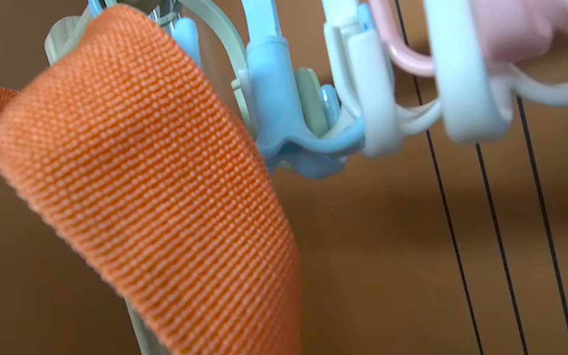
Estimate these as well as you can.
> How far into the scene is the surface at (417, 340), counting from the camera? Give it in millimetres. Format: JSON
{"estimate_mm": 406}
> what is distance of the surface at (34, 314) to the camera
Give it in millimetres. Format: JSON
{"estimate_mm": 445}
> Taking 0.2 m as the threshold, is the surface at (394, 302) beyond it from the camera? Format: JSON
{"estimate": true}
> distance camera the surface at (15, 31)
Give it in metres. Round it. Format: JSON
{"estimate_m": 0.46}
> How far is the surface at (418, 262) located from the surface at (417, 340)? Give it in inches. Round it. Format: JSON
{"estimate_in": 3}
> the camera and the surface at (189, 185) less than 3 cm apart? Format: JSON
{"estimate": false}
